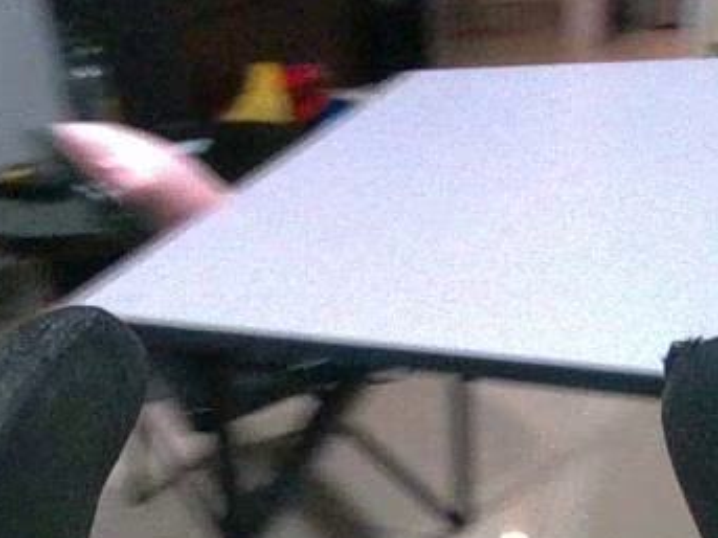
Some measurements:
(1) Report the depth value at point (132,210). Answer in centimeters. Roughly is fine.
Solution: 96 cm.
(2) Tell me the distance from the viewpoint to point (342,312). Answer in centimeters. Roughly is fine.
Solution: 51 cm.
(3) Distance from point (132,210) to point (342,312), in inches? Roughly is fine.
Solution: 20 in.
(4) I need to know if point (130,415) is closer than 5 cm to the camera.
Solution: No.
